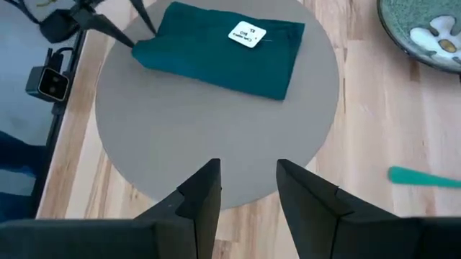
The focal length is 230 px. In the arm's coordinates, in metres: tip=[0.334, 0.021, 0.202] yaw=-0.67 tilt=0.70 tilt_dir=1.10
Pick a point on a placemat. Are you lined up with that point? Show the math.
Placemat: at (215, 123)
Going straight down, the gripper lands at: (262, 194)
Error right in the image ~ -0.062 m
Error up in the image ~ 0.100 m
Image right, in the arm's axes = (cos(yaw), sin(yaw)) = (cos(-0.67), sin(-0.67)) = (0.784, -0.621)
Image up, in the arm's axes = (-sin(yaw), cos(yaw)) = (0.621, 0.784)
Move = error right * image right + error up * image up = -0.062 * (0.784, -0.621) + 0.100 * (0.621, 0.784) = (0.013, 0.117) m
New position = tip + move = (0.334, 0.021) + (0.013, 0.117) = (0.347, 0.138) m
Distance to move = sqrt(0.013**2 + 0.117**2) = 0.118 m
Lined up (within 0.02 m)? 0.118 >= 0.02, so no
